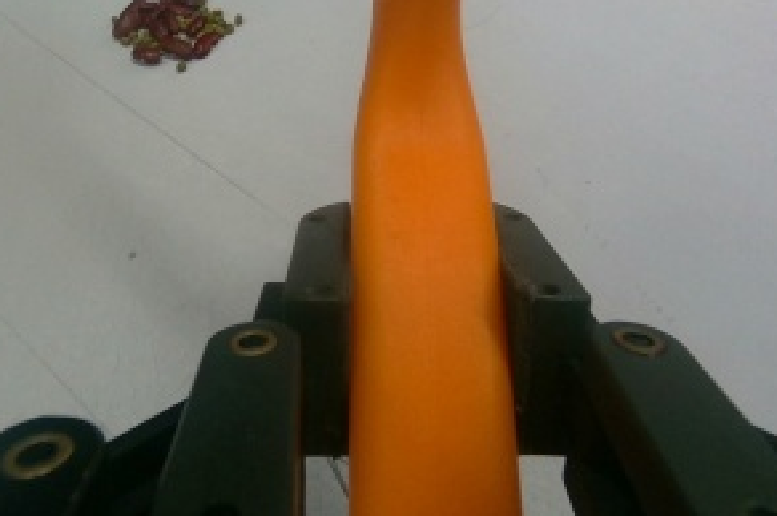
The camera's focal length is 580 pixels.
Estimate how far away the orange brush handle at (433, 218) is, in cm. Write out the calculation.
Real size ≈ 2.3 cm
Endpoints: (352, 221), (493, 216)
Size in pixels = √((493 − 352)² + (221 − 216)²) = 141 px
Distance = focal length × real size / size in pixels = 580 × 2.3 / 141 = 9.5 cm
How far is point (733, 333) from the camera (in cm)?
20.1
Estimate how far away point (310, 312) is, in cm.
7.8
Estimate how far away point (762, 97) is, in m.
0.270
